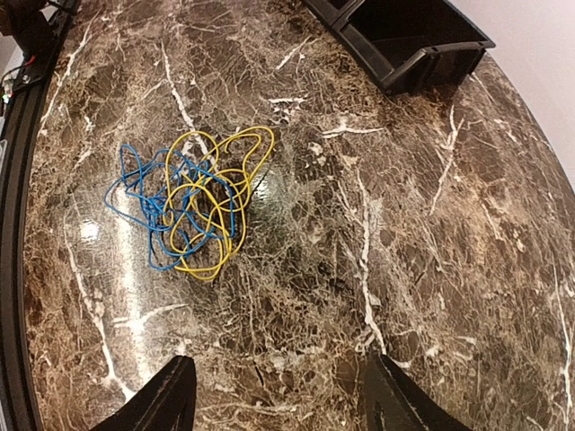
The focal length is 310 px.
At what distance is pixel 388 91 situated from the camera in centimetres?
32.4

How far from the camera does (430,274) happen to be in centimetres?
26.0

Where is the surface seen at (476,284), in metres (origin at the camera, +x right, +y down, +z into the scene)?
(0.195, 0.067, 0.256)

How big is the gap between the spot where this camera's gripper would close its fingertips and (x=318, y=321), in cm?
15.7

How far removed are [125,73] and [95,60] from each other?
2.95 inches

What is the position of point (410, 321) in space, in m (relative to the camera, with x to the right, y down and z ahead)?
(0.115, 0.092, 0.244)

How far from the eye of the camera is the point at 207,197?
0.915 ft

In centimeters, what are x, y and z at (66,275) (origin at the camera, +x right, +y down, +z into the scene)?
(-20.6, 5.7, 24.5)

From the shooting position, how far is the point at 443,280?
10.13 inches

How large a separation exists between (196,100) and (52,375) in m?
0.33

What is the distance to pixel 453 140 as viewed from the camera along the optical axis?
31.7cm

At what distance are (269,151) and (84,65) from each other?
12.54 inches

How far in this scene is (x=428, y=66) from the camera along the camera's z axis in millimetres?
281

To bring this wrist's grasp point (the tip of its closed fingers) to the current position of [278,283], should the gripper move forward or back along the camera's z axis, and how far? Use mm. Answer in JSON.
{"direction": "forward", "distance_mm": 160}

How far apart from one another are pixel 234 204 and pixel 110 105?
20.9cm

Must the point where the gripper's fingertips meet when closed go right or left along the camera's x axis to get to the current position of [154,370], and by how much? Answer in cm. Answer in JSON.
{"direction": "left", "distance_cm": 10.5}

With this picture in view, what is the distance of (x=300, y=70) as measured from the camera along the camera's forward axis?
344mm

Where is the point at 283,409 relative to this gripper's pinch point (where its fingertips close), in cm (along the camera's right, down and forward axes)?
(0.3, 10.3, 12.2)

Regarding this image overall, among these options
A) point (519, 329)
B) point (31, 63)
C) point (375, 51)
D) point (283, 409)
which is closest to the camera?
point (283, 409)

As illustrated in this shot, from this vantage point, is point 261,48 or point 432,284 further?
point 261,48

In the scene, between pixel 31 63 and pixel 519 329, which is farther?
pixel 31 63

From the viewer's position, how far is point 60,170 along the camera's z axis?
0.935 feet

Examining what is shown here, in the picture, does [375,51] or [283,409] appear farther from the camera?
[375,51]

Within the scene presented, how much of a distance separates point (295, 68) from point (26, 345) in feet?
1.41

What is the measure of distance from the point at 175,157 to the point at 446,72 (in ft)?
1.12

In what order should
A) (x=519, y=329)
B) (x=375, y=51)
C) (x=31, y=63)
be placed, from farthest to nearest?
(x=31, y=63) → (x=375, y=51) → (x=519, y=329)

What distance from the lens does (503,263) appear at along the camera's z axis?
0.27 meters
